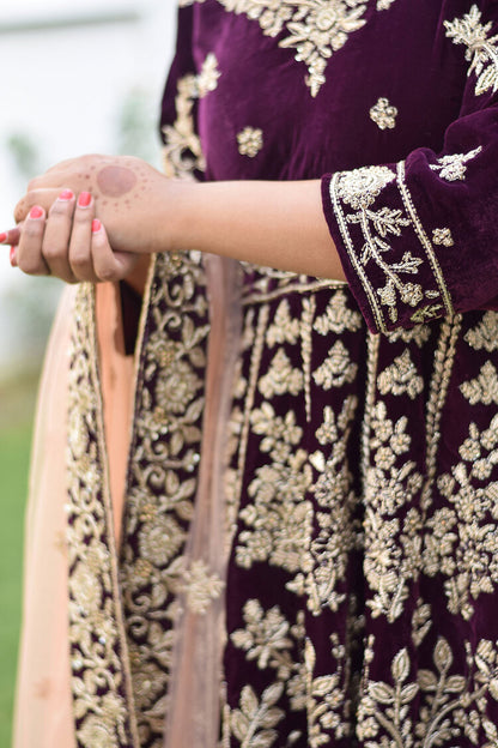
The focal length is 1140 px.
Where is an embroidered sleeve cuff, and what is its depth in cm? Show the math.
Position in the image: (386, 247)
Opposite edges: (352, 170), (419, 323)
Apparent size = √((419 - 352)² + (323 - 170)²) = 167 px
Real size ≈ 14.0 cm
Distance from the camera = focal length · real size / apparent size = 1140 · 14.0 / 167 = 95.6 cm
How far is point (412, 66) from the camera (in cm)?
101.6
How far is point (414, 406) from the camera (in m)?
1.05
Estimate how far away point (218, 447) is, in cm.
118.0
